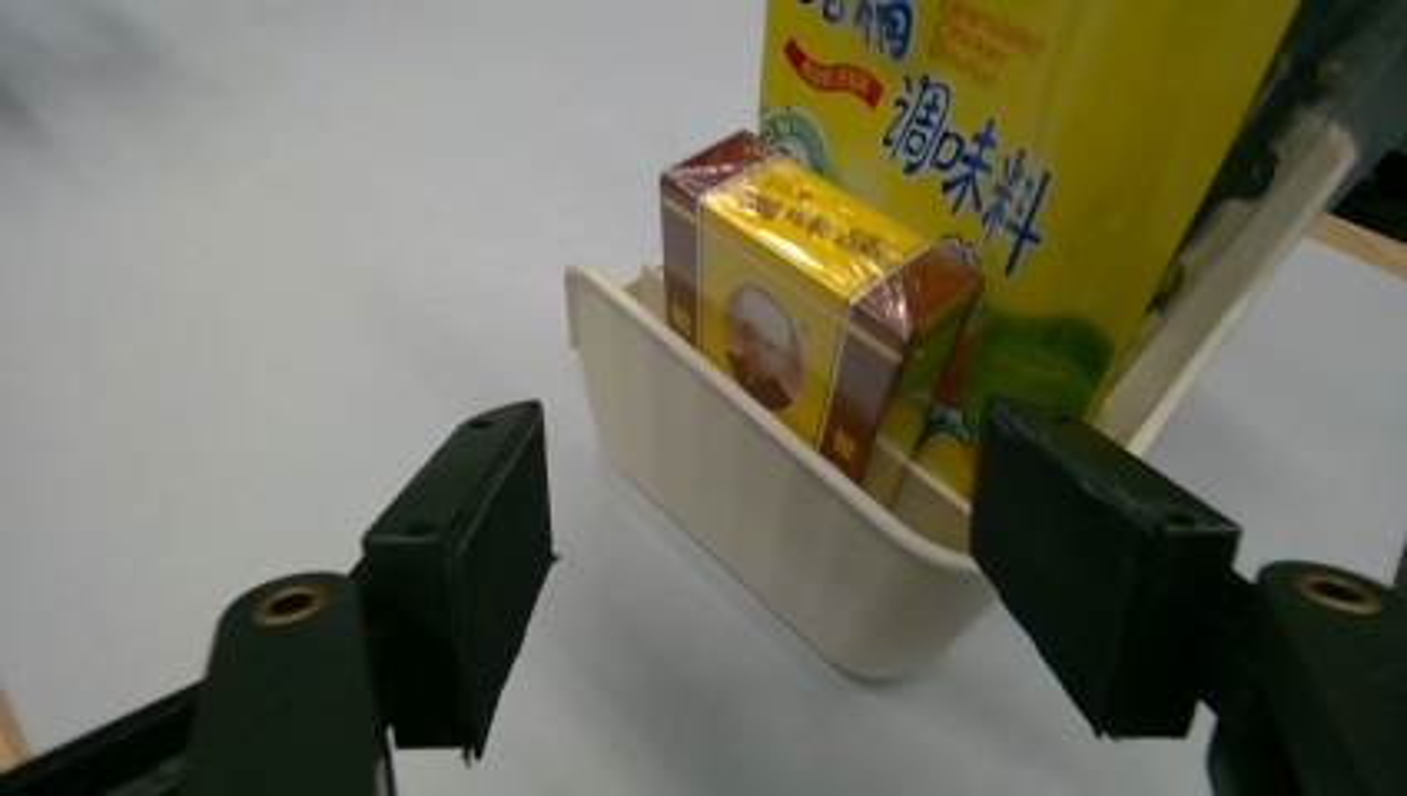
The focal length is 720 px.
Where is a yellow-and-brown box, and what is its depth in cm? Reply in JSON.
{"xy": [817, 300], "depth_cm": 13.8}
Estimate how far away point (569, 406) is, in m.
0.262
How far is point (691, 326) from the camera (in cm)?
17.4
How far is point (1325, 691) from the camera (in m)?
0.052
